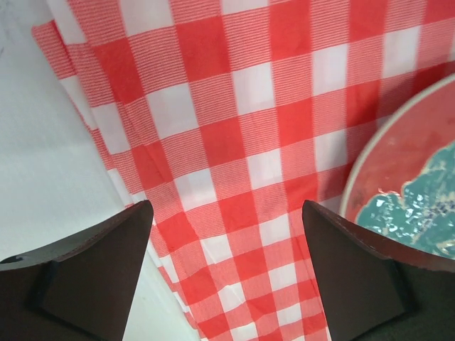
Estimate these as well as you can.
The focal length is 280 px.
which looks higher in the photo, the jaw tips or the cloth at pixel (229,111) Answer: the cloth at pixel (229,111)
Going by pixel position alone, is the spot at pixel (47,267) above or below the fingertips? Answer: below
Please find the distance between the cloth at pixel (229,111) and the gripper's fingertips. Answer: about 2.8 inches
